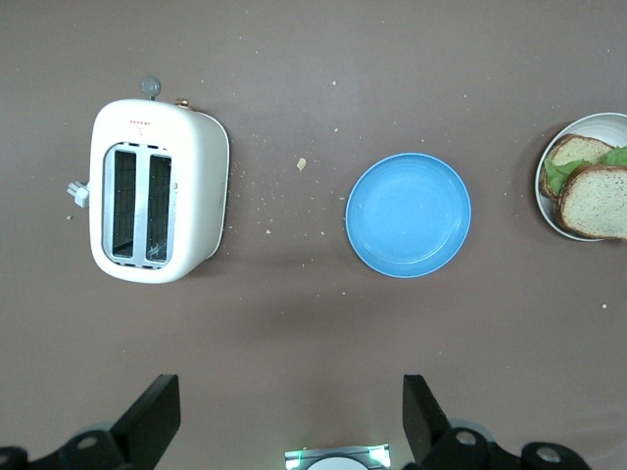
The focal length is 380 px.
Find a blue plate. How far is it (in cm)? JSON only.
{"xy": [408, 208], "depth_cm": 61.3}
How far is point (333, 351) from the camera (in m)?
0.668
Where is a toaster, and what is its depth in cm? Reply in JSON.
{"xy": [153, 195], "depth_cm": 46.8}
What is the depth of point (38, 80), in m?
0.574
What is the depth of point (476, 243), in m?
0.630
